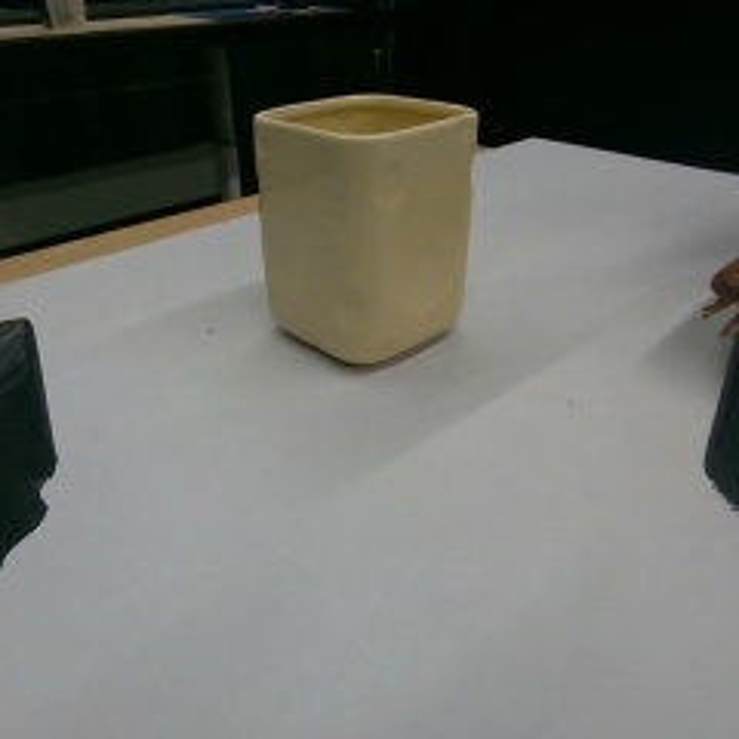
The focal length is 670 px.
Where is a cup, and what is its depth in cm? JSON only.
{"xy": [361, 155], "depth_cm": 26.2}
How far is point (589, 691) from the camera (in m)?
0.176
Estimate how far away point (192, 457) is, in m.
0.265
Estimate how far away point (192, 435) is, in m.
0.278
